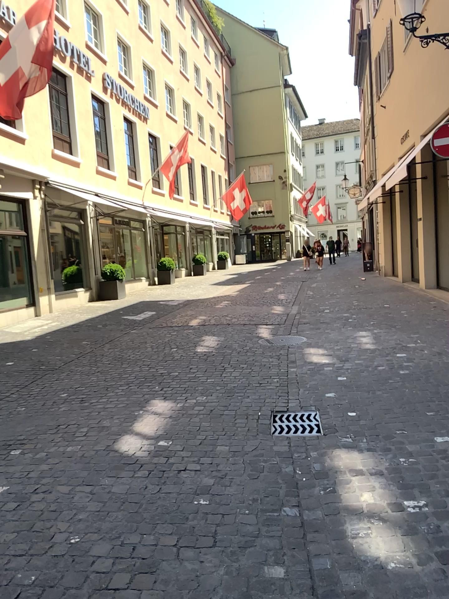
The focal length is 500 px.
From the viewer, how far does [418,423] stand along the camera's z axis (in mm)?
3602

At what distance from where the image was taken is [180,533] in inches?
93.1

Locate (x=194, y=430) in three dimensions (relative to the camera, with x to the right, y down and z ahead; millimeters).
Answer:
(-235, 997, 3750)

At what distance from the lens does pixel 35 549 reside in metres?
2.28

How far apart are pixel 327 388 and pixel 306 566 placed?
2630 millimetres

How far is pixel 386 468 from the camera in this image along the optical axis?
294 centimetres

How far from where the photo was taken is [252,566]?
211cm

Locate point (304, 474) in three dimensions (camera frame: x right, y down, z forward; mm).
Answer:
(463, 1043, 2941)

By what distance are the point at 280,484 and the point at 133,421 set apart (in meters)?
1.58

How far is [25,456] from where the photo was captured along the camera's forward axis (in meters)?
3.42

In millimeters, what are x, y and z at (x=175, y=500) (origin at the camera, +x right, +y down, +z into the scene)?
(-268, 1089, 2680)

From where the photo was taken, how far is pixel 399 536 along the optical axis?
2.25 metres

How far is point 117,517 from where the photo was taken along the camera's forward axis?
2.54 m

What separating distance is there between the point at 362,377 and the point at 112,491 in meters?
2.86

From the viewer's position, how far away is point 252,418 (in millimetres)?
3967
